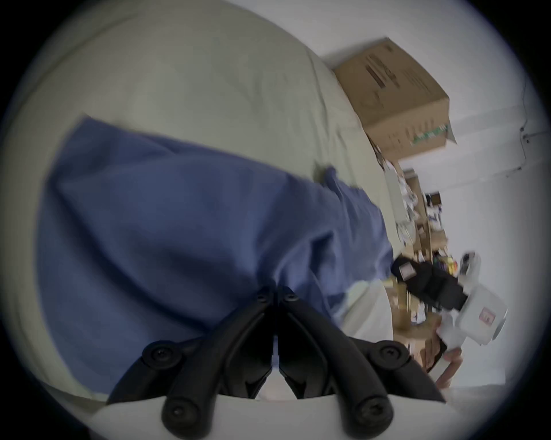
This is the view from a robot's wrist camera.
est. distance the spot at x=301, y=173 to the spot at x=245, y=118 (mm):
86
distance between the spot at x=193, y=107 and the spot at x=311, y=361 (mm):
184
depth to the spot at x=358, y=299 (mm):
254
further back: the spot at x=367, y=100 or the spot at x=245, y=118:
spot at x=367, y=100
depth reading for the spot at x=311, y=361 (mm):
54
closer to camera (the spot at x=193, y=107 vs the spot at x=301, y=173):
spot at x=193, y=107
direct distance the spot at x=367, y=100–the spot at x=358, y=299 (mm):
880
